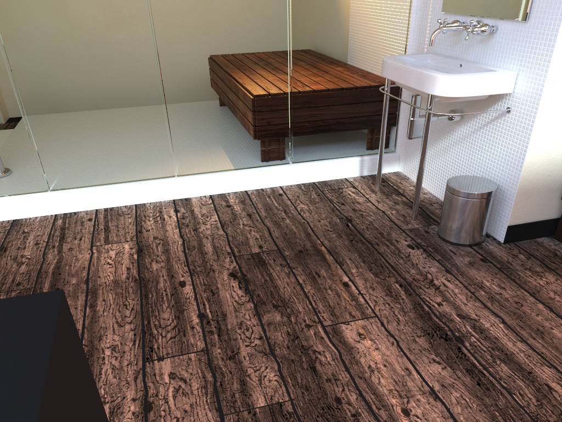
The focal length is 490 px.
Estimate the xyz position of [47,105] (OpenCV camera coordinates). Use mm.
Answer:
(-1156, -619, 2408)

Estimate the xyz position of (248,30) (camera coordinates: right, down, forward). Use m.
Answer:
(-0.17, -1.03, 2.50)

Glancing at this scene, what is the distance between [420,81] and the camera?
6.96ft

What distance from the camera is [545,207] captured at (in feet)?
7.35

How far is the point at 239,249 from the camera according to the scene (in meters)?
2.29

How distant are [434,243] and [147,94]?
1.62m

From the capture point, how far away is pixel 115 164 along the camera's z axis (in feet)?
8.67

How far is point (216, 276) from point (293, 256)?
36 centimetres

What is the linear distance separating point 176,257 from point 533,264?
5.19 feet

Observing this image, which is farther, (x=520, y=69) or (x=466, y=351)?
(x=520, y=69)

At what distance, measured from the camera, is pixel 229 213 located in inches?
104

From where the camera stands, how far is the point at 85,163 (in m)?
2.60

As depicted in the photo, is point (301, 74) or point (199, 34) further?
point (301, 74)

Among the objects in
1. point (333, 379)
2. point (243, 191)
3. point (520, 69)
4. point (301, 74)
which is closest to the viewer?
point (333, 379)

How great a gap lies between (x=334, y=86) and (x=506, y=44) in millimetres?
961

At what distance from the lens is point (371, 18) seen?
8.67ft

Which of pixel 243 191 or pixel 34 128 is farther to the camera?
pixel 243 191

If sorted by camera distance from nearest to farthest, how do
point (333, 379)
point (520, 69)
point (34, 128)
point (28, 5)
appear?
1. point (333, 379)
2. point (520, 69)
3. point (28, 5)
4. point (34, 128)

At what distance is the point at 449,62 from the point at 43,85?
6.50 ft

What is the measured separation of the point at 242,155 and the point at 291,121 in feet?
1.15

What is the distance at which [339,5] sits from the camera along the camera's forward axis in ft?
8.42

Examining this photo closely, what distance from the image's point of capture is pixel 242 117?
271 centimetres

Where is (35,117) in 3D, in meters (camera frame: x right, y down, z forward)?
(-1.22, -0.56, 2.42)
